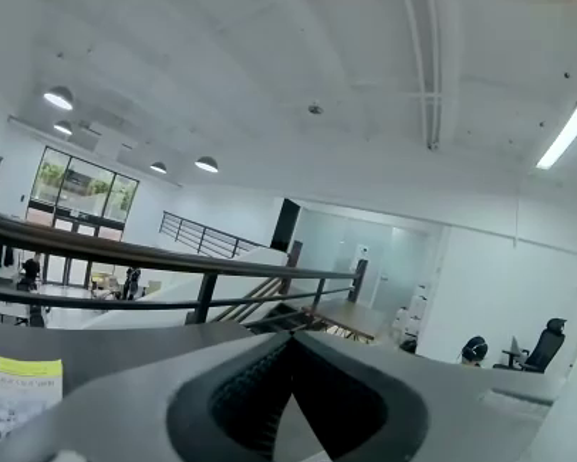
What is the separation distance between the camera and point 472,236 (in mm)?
2746

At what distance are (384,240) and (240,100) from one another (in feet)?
14.857

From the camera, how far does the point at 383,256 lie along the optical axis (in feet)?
16.529

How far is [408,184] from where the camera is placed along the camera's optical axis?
330.1cm

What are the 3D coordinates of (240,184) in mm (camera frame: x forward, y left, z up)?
(5247, 1198, 1181)

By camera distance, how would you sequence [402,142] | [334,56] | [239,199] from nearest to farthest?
[334,56], [402,142], [239,199]

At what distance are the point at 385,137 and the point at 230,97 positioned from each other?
303.2 centimetres

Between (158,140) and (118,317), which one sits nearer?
(118,317)

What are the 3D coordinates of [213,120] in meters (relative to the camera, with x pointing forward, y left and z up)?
(4.531, 1.746, 2.588)

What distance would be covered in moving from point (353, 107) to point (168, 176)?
18.752 feet

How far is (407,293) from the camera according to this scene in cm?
460.6

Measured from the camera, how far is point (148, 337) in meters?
0.606

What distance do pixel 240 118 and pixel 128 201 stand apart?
14.585 feet

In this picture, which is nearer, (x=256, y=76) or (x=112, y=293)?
(x=256, y=76)

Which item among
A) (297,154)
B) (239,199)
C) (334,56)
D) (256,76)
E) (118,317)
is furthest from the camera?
(239,199)

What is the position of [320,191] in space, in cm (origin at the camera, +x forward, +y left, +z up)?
(414.3, -62.8, 78.6)

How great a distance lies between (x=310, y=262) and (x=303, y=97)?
4.056m

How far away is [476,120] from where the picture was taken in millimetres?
2165

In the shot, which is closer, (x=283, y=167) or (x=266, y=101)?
(x=266, y=101)

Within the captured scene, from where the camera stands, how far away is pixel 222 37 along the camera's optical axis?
2275mm

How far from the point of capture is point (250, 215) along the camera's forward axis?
206.25 inches

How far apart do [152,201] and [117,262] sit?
280.36 inches

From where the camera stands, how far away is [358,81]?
2.551m
